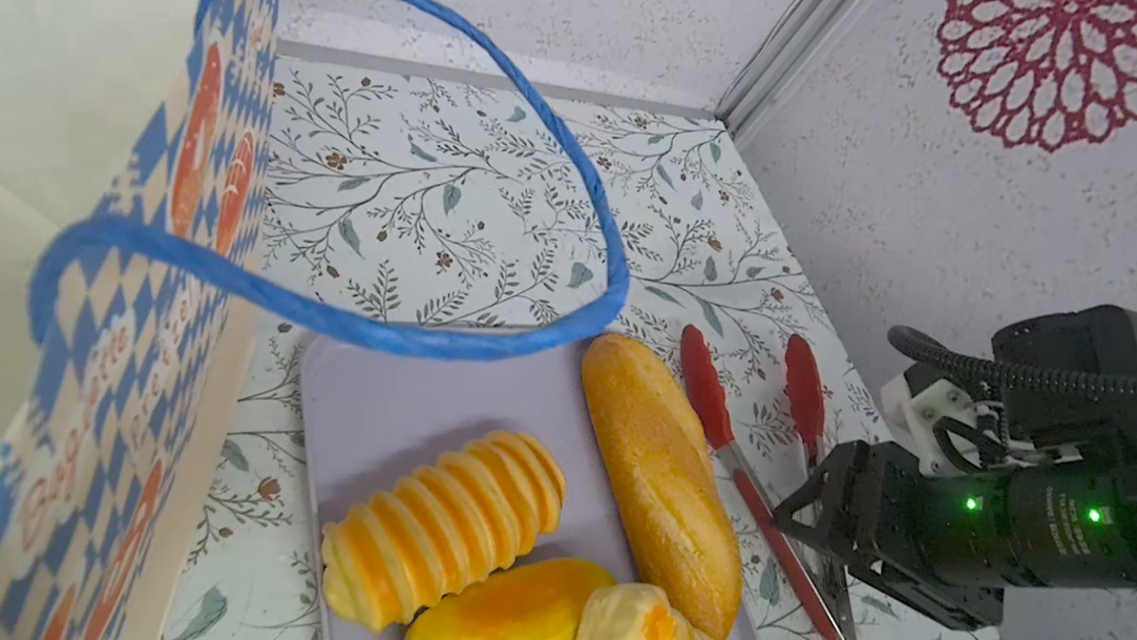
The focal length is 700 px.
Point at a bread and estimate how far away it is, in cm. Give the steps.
Pixel: (645, 424)
Opposite edges: (616, 504), (713, 474)
Size in the image = √((713 - 616)² + (504 - 474)²) = 102 px
Actual size ≈ 6.3 cm
Depth = focal length × actual size / size in the image = 700 × 6.3 / 102 = 43.2 cm
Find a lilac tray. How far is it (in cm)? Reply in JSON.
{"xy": [393, 411], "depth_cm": 43.2}
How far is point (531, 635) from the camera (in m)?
0.345
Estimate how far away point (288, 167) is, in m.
0.503
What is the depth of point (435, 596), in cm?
34.9
